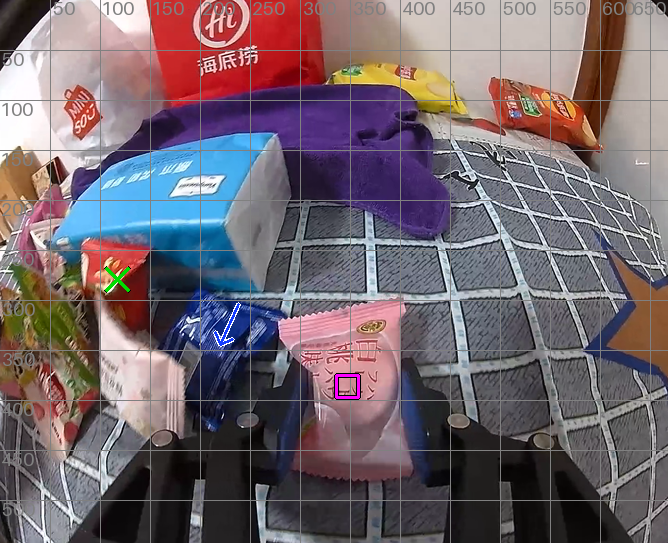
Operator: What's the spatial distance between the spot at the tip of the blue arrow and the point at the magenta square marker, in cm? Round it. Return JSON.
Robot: {"value_cm": 6}
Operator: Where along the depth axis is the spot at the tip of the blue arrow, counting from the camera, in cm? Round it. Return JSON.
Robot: {"value_cm": 12}
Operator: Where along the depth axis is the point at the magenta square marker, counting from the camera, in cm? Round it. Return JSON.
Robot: {"value_cm": 10}
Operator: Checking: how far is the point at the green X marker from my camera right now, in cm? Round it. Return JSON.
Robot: {"value_cm": 11}
